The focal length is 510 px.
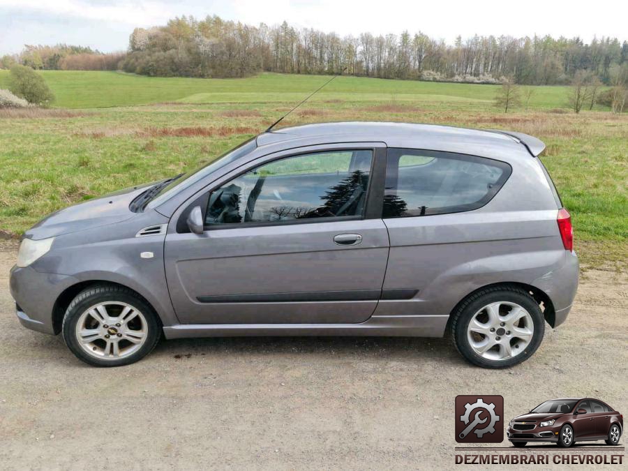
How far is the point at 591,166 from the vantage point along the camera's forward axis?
14.0 m

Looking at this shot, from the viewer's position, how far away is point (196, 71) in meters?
70.1

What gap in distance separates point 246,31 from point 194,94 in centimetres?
1883

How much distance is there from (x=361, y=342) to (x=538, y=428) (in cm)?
152

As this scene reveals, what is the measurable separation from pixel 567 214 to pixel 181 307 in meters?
2.94

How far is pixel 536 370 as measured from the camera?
151 inches

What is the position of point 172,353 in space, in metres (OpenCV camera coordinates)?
(-1.13, 0.94, 4.07)

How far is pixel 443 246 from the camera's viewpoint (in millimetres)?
3643

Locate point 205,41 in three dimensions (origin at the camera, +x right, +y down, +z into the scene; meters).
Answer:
(-15.69, -28.05, 73.81)

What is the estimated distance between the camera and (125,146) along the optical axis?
17031mm

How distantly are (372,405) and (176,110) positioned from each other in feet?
135

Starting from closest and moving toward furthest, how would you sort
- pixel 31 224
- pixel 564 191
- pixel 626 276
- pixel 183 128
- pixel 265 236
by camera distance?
pixel 265 236
pixel 626 276
pixel 31 224
pixel 564 191
pixel 183 128

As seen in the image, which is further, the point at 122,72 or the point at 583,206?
the point at 122,72

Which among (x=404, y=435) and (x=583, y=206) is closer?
(x=404, y=435)

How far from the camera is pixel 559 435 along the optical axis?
3.06 metres

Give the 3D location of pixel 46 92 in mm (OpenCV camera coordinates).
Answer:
(-25657, -13715, 48938)

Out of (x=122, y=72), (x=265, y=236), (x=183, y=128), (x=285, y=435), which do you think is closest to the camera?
(x=285, y=435)

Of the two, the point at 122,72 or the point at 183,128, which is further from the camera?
the point at 122,72

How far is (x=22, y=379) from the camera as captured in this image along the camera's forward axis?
3676mm

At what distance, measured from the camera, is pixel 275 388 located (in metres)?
3.58

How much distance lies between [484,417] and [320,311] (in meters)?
1.32

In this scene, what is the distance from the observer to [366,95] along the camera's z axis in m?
47.5

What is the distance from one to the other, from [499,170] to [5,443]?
3671 mm
